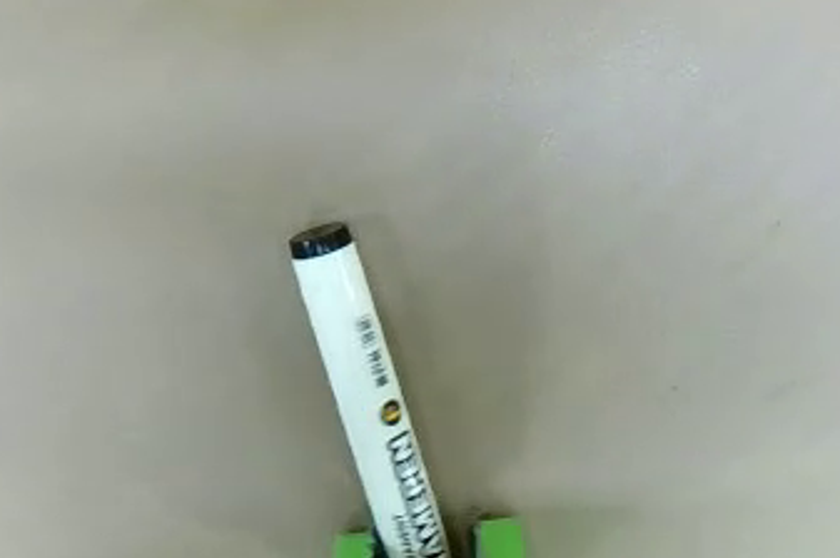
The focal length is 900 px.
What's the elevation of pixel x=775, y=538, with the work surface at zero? 0 mm
